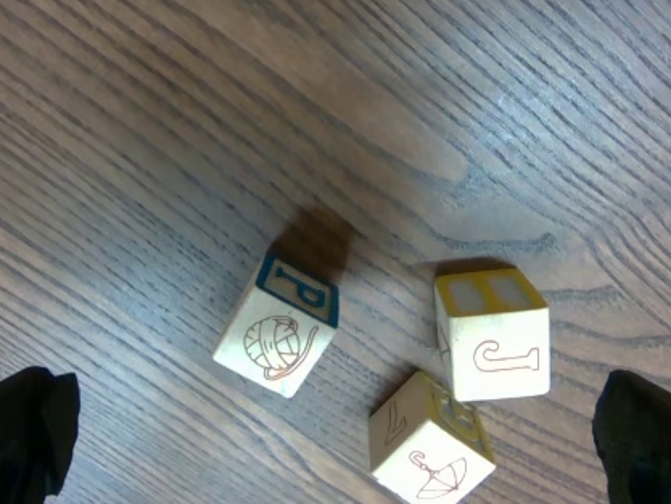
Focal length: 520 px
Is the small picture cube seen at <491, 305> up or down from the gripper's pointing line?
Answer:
down
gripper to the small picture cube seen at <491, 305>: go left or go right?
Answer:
right
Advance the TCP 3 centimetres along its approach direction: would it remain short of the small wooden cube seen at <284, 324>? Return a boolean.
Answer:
True
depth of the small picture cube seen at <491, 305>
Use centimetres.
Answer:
16.1
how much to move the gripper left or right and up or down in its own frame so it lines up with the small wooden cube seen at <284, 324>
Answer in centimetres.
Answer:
left 0.9; down 2.9
